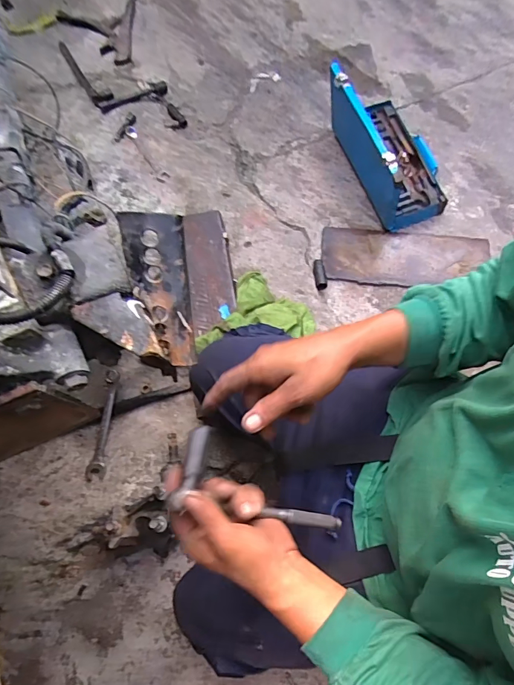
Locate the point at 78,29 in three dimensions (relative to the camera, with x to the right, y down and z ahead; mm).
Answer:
(-460, -829, 1414)

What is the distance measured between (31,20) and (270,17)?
684 mm

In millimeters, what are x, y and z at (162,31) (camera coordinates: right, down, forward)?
(-237, -849, 1404)

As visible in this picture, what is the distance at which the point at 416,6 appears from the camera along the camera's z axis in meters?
1.40

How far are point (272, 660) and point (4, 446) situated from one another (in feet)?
1.38

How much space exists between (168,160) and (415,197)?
23.75 inches

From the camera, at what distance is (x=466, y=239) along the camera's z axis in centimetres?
96.6

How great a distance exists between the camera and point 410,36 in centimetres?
133.0

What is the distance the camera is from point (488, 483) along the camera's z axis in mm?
275

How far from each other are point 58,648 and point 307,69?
1.51 metres

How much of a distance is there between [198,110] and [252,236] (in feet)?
1.52

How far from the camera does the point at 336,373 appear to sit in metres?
0.37

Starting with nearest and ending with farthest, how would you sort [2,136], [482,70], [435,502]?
[435,502], [2,136], [482,70]

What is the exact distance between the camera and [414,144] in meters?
1.10

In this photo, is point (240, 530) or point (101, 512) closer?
point (240, 530)

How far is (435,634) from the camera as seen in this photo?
12.64 inches

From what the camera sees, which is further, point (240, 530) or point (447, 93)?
point (447, 93)

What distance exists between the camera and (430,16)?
1.35 metres

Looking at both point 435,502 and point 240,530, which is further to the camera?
point 240,530

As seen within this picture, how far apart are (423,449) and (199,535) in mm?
230

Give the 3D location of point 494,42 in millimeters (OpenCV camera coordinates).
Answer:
(727, -869, 1274)

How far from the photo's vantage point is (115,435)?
2.747 feet

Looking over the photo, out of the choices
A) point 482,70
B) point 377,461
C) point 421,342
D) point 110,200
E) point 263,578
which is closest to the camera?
point 263,578
